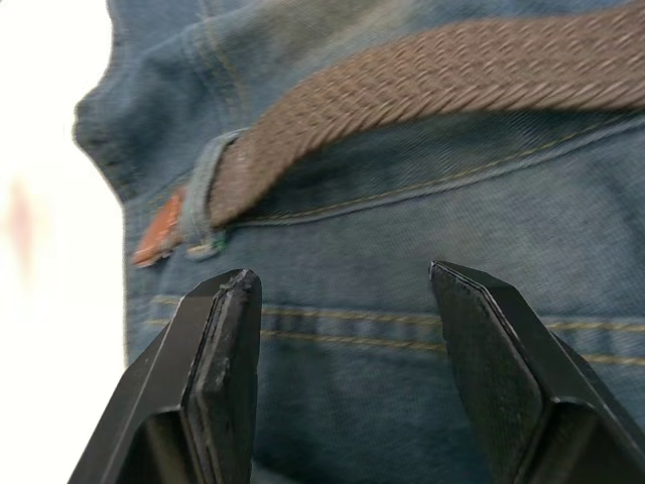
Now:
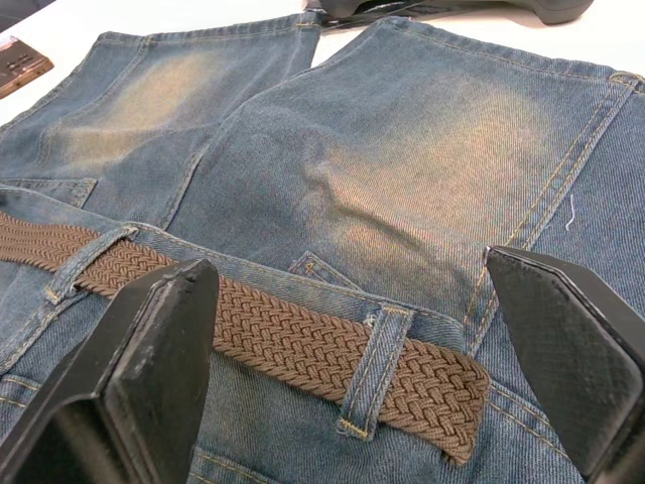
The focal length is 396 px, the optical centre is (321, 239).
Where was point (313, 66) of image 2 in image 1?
out of view
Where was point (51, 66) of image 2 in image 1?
out of view
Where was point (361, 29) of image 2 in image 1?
out of view
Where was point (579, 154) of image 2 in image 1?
out of view
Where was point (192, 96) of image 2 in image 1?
out of view
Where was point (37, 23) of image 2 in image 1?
out of view
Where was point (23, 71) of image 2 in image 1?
out of view
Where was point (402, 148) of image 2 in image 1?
out of view
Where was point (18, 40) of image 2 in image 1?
out of view
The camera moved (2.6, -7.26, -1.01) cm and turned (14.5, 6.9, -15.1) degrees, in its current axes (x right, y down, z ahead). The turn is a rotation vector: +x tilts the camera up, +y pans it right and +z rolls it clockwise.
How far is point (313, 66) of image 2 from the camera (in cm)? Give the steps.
In image 1: out of view, so can't triangulate
Depth by eye ≈ 31.0 cm
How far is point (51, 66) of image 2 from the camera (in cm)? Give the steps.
In image 1: out of view, so can't triangulate
Depth by eye ≈ 43.6 cm
